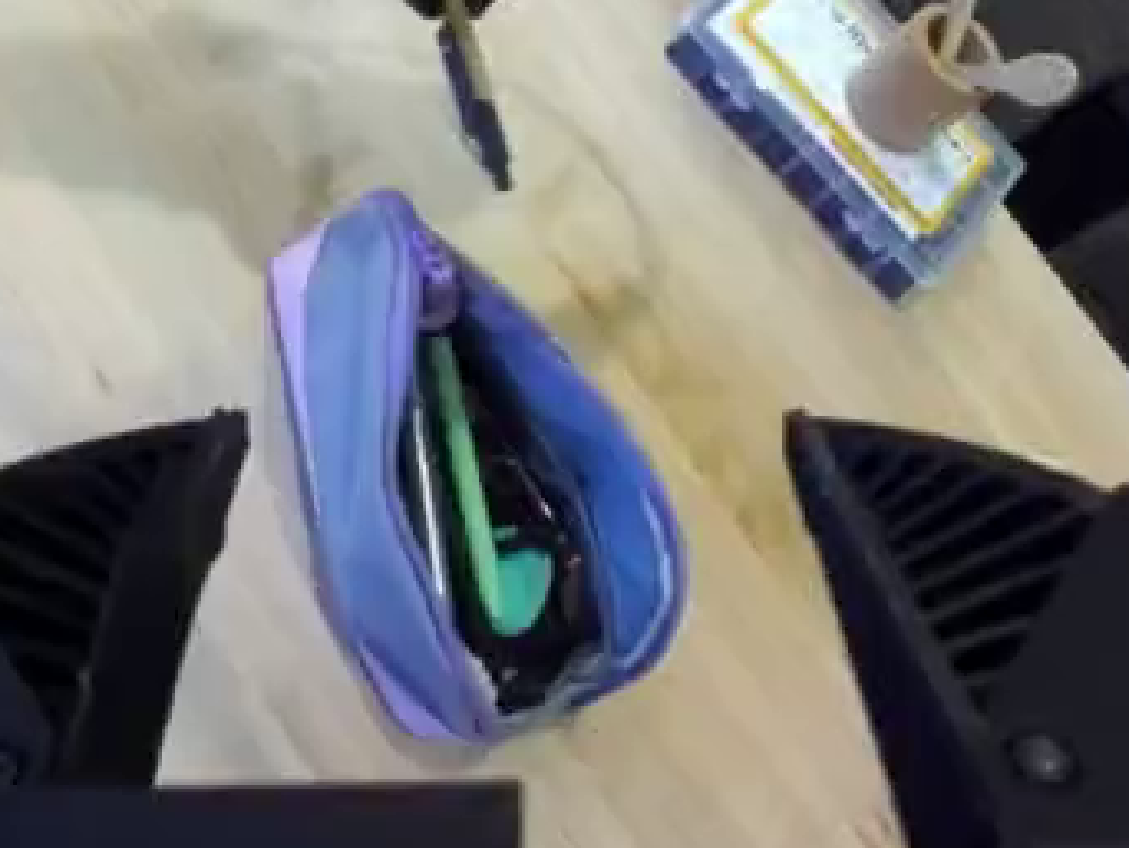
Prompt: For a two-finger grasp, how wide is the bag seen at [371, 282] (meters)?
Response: Roughly 0.122 m

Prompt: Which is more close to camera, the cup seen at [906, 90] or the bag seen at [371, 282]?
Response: The bag

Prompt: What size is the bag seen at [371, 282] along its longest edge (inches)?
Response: Roughly 8.6 in

